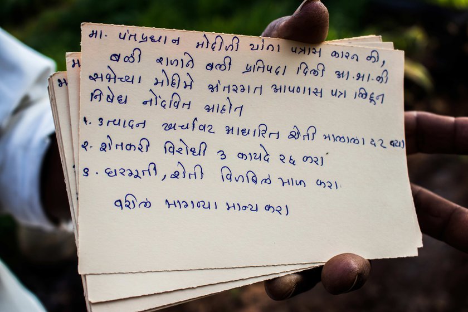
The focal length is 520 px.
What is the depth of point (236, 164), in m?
0.225
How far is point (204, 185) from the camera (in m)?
0.222
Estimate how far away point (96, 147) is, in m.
0.215
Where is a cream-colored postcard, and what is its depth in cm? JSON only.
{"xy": [237, 152], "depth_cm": 22.6}
